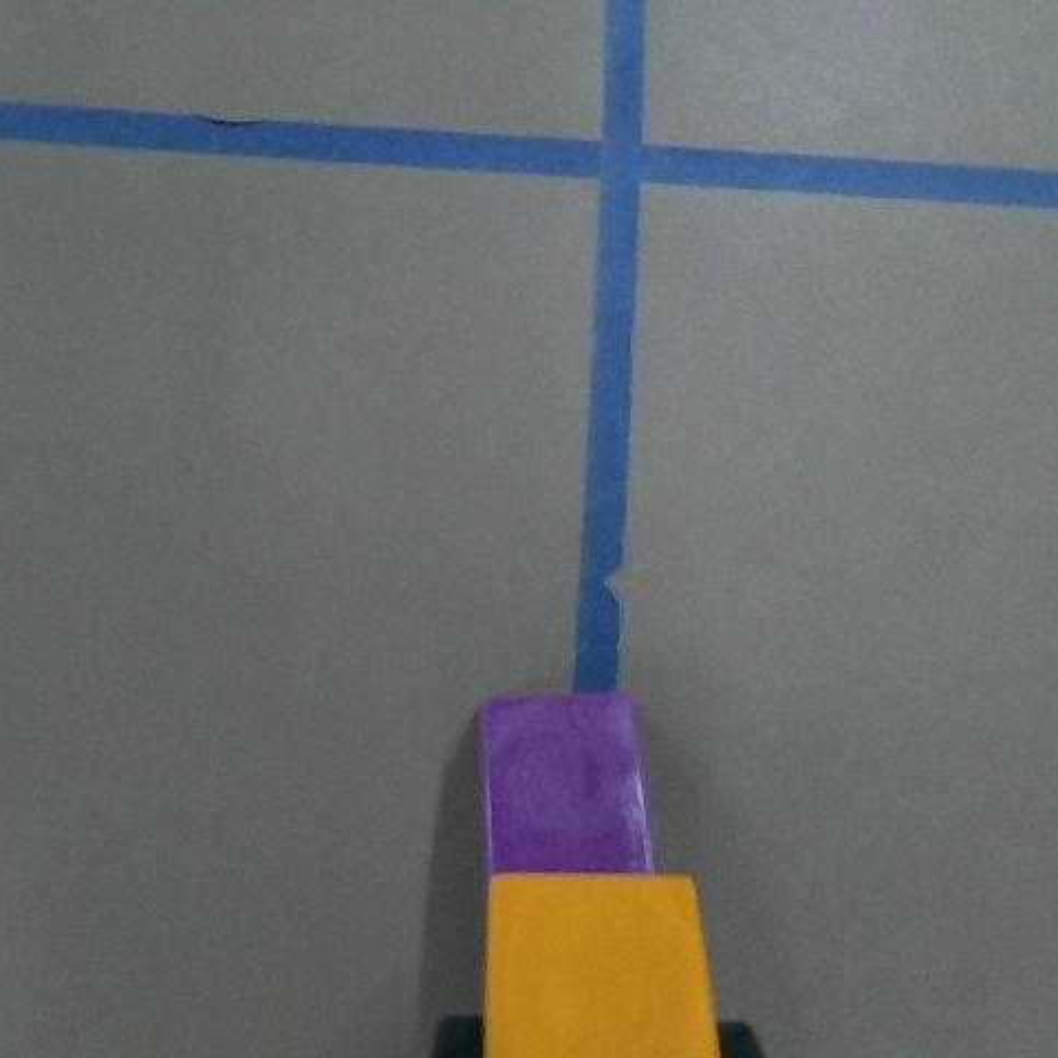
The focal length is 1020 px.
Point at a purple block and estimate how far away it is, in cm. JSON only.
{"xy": [569, 783], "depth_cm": 19.5}
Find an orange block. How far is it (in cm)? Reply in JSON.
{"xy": [596, 968], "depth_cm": 14.9}
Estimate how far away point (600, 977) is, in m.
0.148
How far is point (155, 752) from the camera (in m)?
0.219
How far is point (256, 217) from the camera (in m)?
0.242
